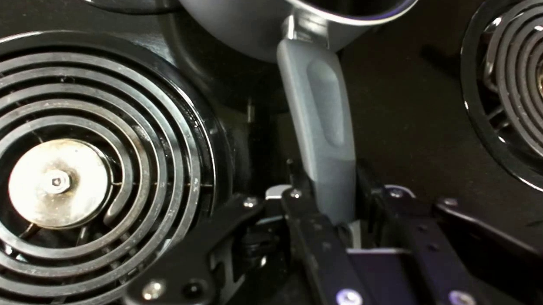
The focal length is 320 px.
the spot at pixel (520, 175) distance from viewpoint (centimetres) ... 31.3
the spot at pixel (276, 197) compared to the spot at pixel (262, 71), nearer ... spot at pixel (276, 197)
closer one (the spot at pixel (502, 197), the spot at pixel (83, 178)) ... spot at pixel (83, 178)
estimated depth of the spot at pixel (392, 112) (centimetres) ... 29.6
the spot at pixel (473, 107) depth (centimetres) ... 31.2
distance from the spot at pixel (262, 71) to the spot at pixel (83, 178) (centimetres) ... 16.0
